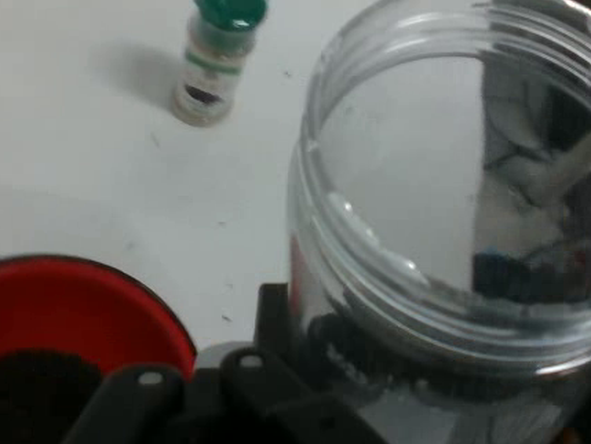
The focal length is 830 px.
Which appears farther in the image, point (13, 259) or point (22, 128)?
point (22, 128)

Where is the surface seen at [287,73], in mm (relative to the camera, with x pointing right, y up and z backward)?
(-5, 96, -542)

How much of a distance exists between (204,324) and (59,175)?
0.120 metres

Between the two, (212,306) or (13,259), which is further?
(212,306)

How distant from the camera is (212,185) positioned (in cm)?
49.8

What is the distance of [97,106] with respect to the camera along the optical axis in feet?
1.642

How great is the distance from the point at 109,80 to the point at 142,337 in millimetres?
179

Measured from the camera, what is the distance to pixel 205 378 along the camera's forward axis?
14.9 centimetres

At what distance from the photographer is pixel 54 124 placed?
19.27 inches

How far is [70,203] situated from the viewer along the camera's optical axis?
0.473 metres

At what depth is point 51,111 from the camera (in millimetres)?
492

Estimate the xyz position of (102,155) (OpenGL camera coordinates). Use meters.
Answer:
(-0.114, 0.039, -0.489)

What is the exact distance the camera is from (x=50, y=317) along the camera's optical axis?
416 mm

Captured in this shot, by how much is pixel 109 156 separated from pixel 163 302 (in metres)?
0.126

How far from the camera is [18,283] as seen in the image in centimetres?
39.5

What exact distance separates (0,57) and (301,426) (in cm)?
44.0

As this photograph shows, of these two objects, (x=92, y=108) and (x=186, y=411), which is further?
(x=92, y=108)
